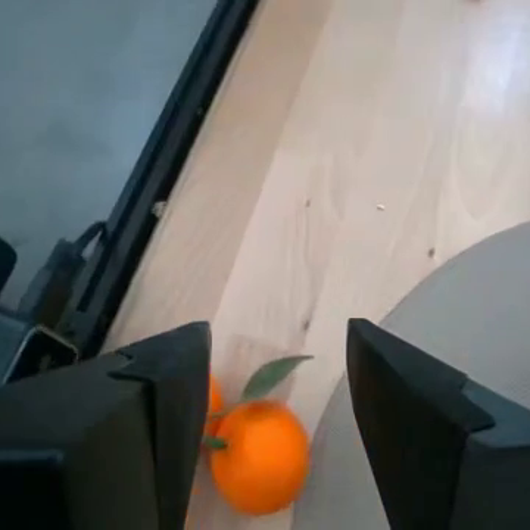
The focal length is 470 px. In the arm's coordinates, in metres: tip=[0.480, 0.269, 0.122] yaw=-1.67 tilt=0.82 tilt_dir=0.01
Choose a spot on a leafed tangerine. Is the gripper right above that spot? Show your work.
Leafed tangerine: pixel (258, 452)
Going straight down, the gripper lands at: (287, 405)
Gap right in the picture ~ -0.011 m
Gap up in the picture ~ -0.018 m
Picture right, in the arm's axes = (cos(yaw), sin(yaw)) = (cos(-1.67), sin(-1.67)) = (-0.099, -0.995)
Picture up, in the arm's axes = (-sin(yaw), cos(yaw)) = (0.995, -0.099)
Move = gap right * picture right + gap up * picture up = -0.011 * (-0.099, -0.995) + (-0.018) * (0.995, -0.099) = (-0.017, 0.013) m
New position = tip + move = (0.480, 0.269) + (-0.017, 0.013) = (0.463, 0.282) m
Length of the move = sqrt((-0.017)**2 + 0.013**2) = 0.021 m
Lined up (within 0.02 m)? 0.021 >= 0.02, so no
